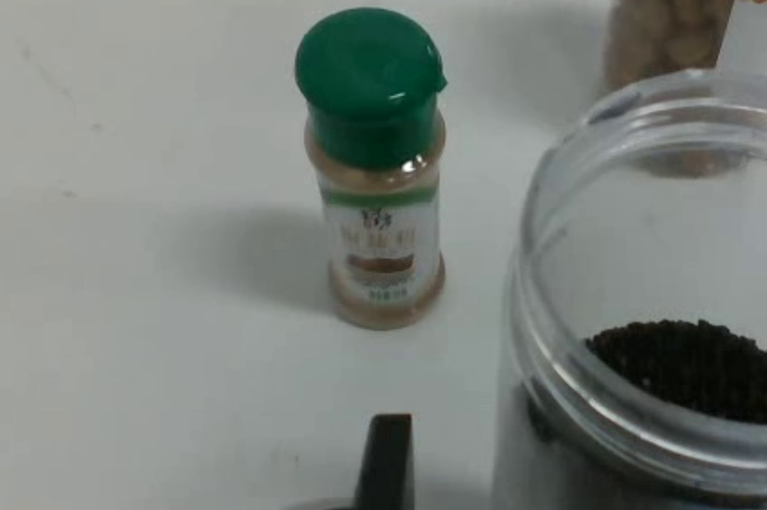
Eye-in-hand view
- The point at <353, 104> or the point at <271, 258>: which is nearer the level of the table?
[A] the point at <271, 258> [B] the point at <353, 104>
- [A] the point at <271, 258>
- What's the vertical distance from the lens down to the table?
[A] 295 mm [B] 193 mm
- [A] 295 mm
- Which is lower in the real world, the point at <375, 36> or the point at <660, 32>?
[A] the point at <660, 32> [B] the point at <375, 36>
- [A] the point at <660, 32>
